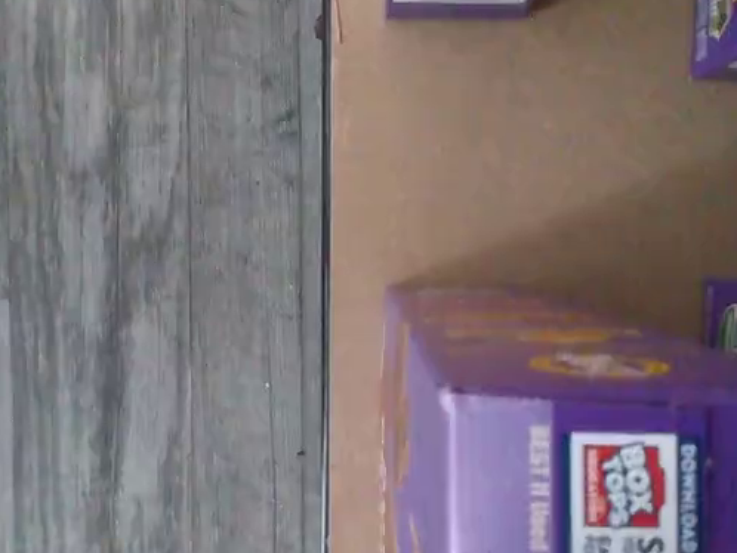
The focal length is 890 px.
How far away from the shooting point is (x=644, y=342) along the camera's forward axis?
152 millimetres

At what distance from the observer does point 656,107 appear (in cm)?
30.6

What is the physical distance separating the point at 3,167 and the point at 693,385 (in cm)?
33.3

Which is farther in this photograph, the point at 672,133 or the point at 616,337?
the point at 672,133

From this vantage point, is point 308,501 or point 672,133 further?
point 308,501

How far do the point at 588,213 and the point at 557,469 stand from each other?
0.696ft

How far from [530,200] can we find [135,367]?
0.601 feet

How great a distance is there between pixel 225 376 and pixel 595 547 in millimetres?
288

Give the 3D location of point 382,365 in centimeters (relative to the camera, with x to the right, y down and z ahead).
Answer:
(0.5, 3.1, 30.9)

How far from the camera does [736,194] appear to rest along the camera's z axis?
30.8cm

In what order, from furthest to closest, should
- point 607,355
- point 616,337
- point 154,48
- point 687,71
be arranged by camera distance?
1. point 154,48
2. point 687,71
3. point 616,337
4. point 607,355

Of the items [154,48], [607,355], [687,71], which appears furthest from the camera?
[154,48]

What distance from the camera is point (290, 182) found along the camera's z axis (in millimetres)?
377

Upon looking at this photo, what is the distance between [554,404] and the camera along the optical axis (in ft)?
0.356

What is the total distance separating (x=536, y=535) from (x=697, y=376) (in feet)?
0.098

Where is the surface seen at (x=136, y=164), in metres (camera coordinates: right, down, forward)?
(-0.098, -0.047, 0.376)

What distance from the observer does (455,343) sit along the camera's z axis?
15.4 cm

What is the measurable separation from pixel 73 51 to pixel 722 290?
27.0 cm

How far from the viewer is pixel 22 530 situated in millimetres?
383

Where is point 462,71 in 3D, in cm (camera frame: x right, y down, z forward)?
(3.2, -7.0, 30.6)

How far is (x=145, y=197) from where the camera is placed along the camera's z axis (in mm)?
376

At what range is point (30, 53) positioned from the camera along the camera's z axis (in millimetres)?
372

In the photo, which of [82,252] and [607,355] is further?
[82,252]
